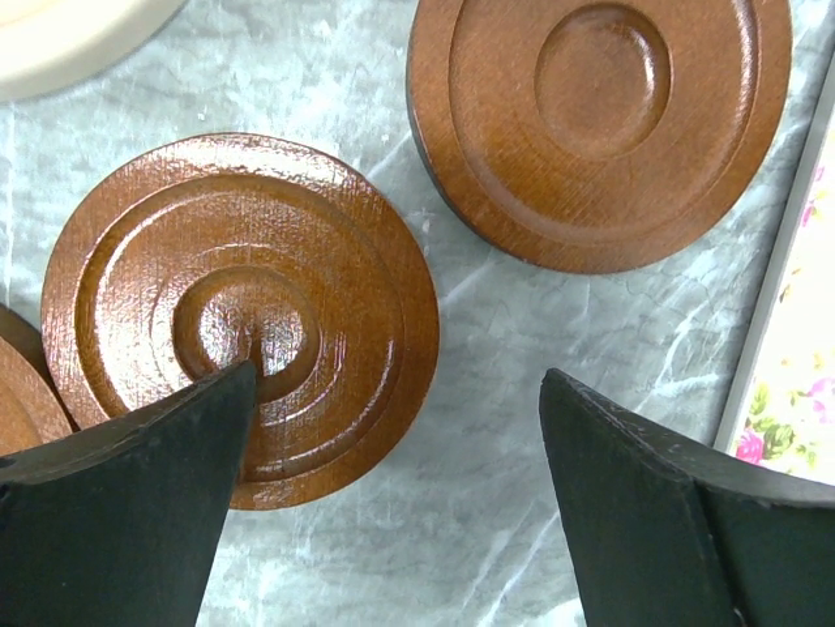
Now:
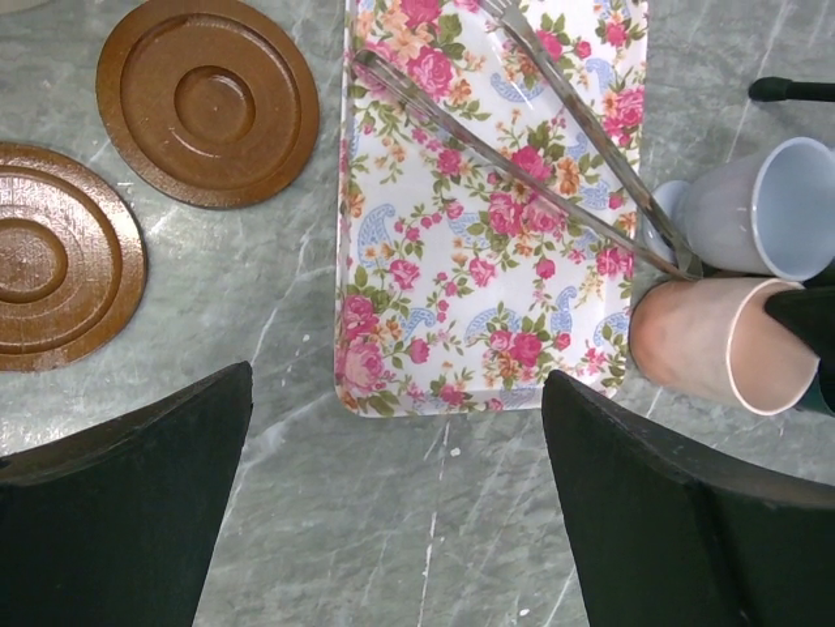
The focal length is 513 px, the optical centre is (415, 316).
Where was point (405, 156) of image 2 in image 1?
out of view
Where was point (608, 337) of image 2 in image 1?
out of view
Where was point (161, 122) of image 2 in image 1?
[506, 109]
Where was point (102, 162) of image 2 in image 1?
[391, 174]
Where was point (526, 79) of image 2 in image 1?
out of view
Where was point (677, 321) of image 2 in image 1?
out of view
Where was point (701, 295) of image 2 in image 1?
out of view
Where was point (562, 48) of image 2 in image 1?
out of view
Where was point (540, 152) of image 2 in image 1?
out of view
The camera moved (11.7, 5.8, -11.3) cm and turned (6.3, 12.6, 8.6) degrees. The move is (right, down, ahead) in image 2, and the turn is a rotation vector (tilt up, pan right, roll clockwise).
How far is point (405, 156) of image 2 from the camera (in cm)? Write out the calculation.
In image 1: out of view, so can't triangulate
Estimated depth: about 31.2 cm
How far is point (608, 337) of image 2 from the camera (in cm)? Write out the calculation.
In image 1: out of view, so can't triangulate
Estimated depth: about 38.1 cm
